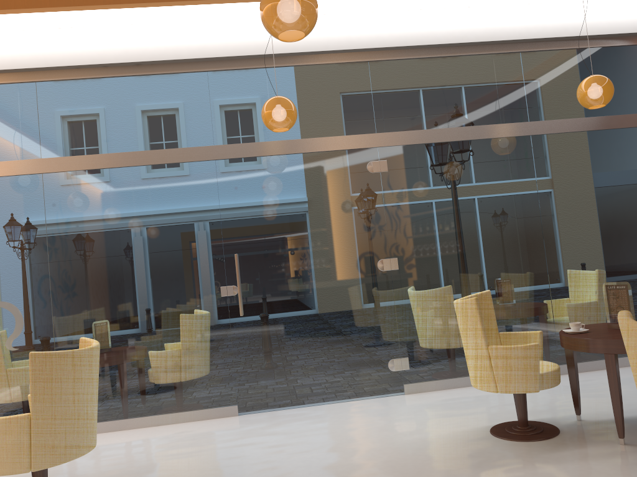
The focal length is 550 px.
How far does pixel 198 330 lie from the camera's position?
5.31 meters

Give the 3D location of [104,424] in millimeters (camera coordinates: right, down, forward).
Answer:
(-2006, 1744, 5165)

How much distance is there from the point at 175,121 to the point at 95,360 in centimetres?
277

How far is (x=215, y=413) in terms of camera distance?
5267 mm

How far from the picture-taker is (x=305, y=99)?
5577mm

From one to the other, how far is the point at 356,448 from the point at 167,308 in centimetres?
233

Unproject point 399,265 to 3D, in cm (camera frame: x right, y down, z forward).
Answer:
(82, 27, 555)

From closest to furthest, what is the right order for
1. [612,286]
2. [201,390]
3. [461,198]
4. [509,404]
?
[612,286], [509,404], [201,390], [461,198]

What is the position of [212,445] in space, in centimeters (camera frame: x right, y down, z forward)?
(-85, 166, 442)

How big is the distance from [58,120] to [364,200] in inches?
121

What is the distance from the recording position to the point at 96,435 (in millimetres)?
3459

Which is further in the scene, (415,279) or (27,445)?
(415,279)

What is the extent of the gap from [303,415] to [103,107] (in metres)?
3.52

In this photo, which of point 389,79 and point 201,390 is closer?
point 201,390

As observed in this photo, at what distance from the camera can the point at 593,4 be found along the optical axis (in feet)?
19.2

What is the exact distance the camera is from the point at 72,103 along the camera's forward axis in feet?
17.5

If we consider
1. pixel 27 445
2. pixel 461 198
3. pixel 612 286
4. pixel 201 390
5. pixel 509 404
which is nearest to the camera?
pixel 27 445

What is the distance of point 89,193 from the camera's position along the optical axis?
17.4 ft

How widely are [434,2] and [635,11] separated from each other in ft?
7.41

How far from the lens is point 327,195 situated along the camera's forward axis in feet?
18.1

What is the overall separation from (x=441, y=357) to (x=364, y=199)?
1773 mm

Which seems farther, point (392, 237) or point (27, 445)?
point (392, 237)

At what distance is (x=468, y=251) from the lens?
563 cm
